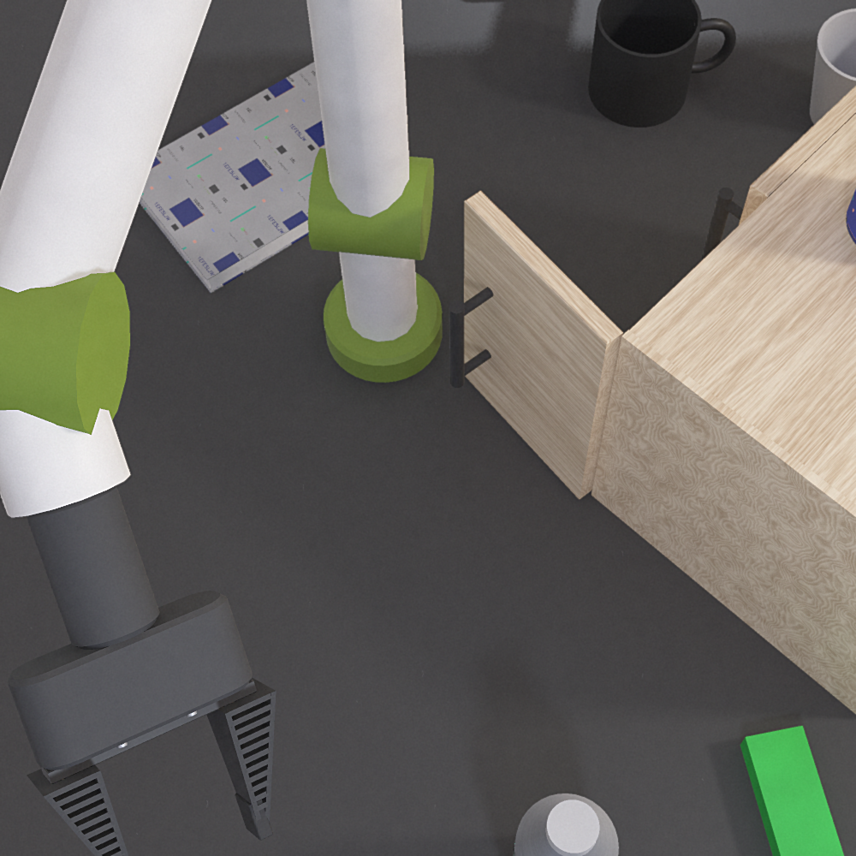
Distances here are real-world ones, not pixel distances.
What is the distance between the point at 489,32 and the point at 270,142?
24.0 cm

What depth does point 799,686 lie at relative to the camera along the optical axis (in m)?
1.031

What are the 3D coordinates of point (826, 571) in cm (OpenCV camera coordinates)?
(25.3, 9.1, 90.5)

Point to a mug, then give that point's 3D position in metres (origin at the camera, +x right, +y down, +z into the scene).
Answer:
(645, 77), at (0.185, -0.297, 1.209)

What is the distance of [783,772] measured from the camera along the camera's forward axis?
98.2 cm

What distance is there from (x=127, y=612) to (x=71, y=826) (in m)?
0.097

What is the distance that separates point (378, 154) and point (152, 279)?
0.347m

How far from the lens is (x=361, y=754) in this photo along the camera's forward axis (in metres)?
1.015

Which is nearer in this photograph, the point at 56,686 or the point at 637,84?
the point at 56,686

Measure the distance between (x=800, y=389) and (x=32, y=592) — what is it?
23.03 inches

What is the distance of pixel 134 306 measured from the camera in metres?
1.192

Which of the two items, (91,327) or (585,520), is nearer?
(91,327)

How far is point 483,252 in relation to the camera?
38.13 inches

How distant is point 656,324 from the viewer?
0.896m

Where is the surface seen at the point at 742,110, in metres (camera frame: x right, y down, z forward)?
(0.281, -0.284, 1.274)

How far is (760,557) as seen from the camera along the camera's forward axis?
3.155 feet

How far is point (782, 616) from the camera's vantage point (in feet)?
3.279
